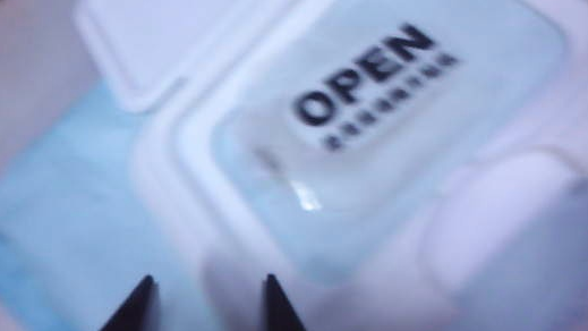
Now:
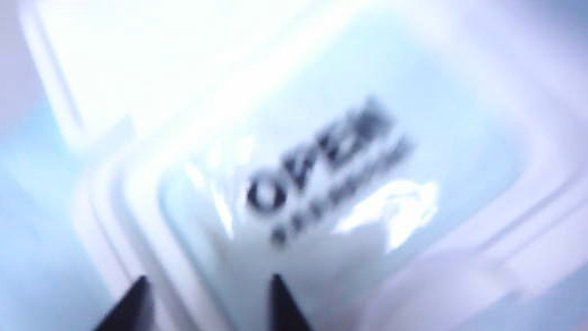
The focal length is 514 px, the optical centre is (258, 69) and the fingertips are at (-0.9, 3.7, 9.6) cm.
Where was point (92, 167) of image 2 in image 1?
[148, 125]
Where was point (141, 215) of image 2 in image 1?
[194, 160]
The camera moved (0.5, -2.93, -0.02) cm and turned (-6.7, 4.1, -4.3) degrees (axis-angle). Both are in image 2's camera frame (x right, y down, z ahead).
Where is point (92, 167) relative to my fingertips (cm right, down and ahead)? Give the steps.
Match in image 1: (148, 125)
Lens distortion: small
Corrected for the turn = (148, 125) rotated by (6.7, -4.1, 4.3) degrees = (108, 55)
Parallax in y = 55 − 167 = -112 px
Pixels from centre = 55 − 69 = -14 px
Depth = (focal length × move down − pixels from centre × move ahead) / parallax = (514 × (-2.93) − (-14) × (-0.02)) / (-112) = (-1506.02 − 0.28) / (-112) = -1506.3 / (-112) = 13.4 cm
Right of the camera = (x − centre x) × depth / focal length = (92 − 258) × 13.4 / 514 = -4.3 cm
Down from the camera = (y − centre y) × depth / focal length = (167 − 69) × 13.4 / 514 = 2.6 cm
From the fingertips = (right, down, depth) − fingertips = (-4.3, 2.6, 13.4) − (-0.9, 3.7, 9.6) = (-3.4, -1.1, 3.8) cm
Between the fingers? no
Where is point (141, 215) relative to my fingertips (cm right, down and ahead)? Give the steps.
Match in image 1: (194, 160)
Lens distortion: small
Corrected for the turn = (194, 160) rotated by (6.7, -4.1, 4.3) degrees = (153, 93)
Parallax in y = 93 − 215 = -122 px
Pixels from centre = 93 − 69 = 24 px
Depth = (focal length × move down − pixels from centre × move ahead) / parallax = (514 × (-2.93) − 24 × (-0.02)) / (-122) = (-1506.02 − (-0.48)) / (-122) = -1505.54 / (-122) = 12.3 cm
Right of the camera = (x − centre x) × depth / focal length = (141 − 258) × 12.3 / 514 = -2.8 cm
Down from the camera = (y − centre y) × depth / focal length = (215 − 69) × 12.3 / 514 = 3.5 cm
From the fingertips = (right, down, depth) − fingertips = (-2.8, 3.5, 12.3) − (-0.9, 3.7, 9.6) = (-1.9, -0.2, 2.7) cm
Between the fingers? no
